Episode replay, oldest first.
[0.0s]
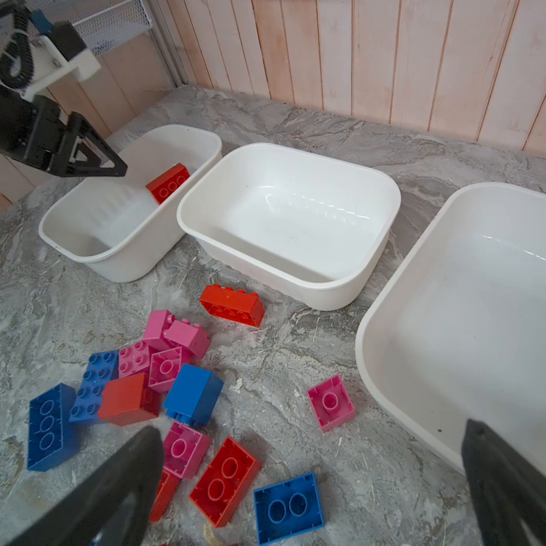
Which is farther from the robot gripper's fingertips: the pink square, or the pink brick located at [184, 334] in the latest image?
pink brick

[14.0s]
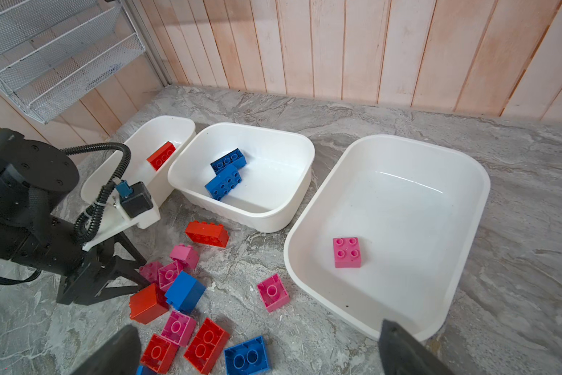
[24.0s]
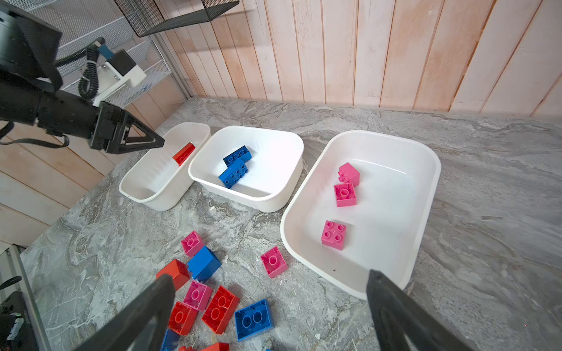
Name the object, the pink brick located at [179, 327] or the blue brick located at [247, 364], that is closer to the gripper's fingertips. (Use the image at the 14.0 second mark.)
blue brick

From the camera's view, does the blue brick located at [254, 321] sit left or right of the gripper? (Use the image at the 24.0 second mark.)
left

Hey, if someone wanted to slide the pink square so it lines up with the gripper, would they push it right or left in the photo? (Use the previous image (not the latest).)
left

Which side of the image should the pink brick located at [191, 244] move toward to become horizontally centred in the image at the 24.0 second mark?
right

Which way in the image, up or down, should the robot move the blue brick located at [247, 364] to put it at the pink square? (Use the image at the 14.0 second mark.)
up

